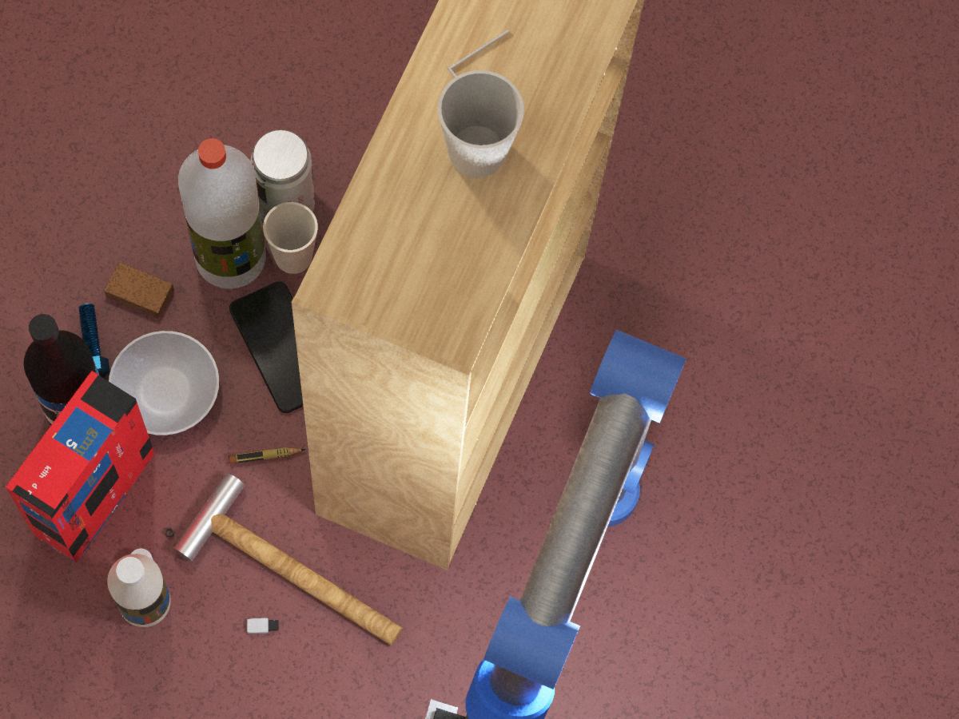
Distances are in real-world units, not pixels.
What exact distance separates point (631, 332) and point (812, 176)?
0.317 meters

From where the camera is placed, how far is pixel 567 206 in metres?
2.364

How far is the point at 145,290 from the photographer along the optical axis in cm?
267.5

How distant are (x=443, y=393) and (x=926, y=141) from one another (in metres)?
1.060

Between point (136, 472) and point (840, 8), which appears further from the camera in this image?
point (840, 8)

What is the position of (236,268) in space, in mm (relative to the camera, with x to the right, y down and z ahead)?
(-292, -110, 2643)

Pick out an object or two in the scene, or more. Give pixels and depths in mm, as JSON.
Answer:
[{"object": "bowl", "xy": [168, 379], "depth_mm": 2657}, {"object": "hex key", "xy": [475, 53], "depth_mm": 2020}]

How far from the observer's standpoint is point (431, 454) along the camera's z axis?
7.175ft

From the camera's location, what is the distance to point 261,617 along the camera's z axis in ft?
8.433

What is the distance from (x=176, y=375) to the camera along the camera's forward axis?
104.72 inches

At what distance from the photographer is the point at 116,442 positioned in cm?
245.4

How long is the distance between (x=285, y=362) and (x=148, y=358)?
16.6 centimetres

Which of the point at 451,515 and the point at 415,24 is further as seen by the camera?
the point at 415,24

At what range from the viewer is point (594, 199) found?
2558 millimetres

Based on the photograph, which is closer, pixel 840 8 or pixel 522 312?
pixel 522 312

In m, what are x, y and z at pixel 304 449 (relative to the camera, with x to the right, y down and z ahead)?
(-0.209, 0.108, 2.634)

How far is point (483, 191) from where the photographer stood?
1.978 metres

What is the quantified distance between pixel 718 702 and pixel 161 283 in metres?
0.838
